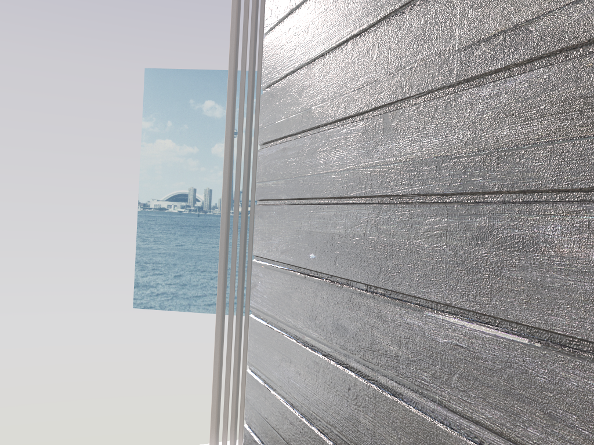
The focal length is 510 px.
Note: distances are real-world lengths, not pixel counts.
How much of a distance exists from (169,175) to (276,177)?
31.3 m

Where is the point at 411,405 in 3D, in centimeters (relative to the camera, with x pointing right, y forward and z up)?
(14, 64, -23)

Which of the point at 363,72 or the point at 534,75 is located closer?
the point at 534,75

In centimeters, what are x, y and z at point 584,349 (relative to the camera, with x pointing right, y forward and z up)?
(24, 43, -11)

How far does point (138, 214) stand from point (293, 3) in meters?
31.9

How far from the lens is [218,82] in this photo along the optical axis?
30.9 meters

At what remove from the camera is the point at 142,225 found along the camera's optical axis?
31403 millimetres

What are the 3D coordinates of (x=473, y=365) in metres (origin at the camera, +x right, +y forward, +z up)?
(0.18, 0.54, -0.15)

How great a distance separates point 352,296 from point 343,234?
0.32ft

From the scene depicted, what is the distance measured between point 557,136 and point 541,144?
17mm

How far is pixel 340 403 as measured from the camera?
0.78 metres

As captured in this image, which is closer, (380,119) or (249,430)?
(380,119)

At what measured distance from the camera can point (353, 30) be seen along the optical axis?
799 mm

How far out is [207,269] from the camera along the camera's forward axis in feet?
102

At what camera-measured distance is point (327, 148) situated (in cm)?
86

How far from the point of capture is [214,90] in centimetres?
3096

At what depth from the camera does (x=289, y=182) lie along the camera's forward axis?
999 millimetres

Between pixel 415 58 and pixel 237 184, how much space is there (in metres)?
1.04

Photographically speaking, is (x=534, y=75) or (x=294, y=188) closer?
(x=534, y=75)

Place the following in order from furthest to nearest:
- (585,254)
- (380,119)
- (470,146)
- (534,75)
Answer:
(380,119), (470,146), (534,75), (585,254)

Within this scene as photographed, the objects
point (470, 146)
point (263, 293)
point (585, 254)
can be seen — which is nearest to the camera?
point (585, 254)

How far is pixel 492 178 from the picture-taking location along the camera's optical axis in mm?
526

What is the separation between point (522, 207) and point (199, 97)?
3207cm
